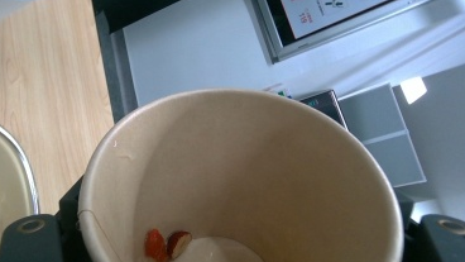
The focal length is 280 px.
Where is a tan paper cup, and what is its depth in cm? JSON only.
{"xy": [226, 165], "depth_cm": 11.9}
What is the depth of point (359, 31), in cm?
129.7
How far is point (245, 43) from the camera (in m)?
1.492
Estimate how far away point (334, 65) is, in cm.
137.5
